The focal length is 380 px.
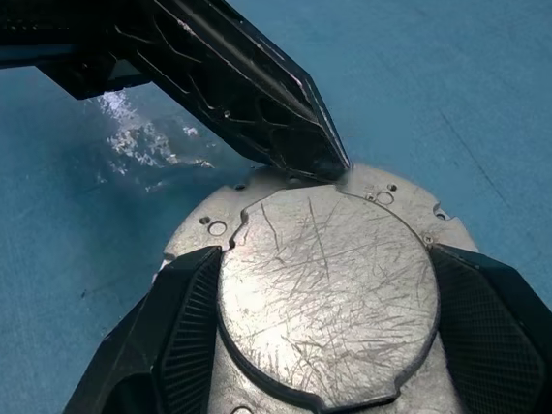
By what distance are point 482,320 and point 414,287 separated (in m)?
0.019

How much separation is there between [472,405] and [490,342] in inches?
0.62

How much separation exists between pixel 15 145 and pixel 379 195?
176 mm

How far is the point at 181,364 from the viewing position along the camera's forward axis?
2.73 inches

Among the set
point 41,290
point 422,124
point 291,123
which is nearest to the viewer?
point 291,123

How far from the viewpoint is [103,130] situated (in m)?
0.192

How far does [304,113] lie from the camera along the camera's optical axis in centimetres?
10.6

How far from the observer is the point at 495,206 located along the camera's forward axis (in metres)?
0.166

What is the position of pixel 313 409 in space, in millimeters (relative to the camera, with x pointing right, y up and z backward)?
(8, -42, -78)

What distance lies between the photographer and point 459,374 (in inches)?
3.20

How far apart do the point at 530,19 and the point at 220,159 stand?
0.227 m

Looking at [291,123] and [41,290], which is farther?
[41,290]

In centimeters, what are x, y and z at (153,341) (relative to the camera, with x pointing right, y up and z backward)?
(-2.1, -2.3, -6.4)

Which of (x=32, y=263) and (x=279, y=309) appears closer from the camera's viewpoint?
(x=279, y=309)

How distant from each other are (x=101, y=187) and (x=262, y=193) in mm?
93

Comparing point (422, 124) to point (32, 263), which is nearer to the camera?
point (32, 263)

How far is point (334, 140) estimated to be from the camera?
0.366 ft

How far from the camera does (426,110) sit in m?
0.197

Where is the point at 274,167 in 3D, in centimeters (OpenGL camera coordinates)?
(0.0, 1.2, -11.9)

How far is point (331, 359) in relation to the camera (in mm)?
82

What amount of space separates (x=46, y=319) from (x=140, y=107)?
111 millimetres

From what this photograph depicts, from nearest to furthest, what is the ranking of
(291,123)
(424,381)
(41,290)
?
1. (424,381)
2. (291,123)
3. (41,290)

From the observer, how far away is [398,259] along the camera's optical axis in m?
0.096
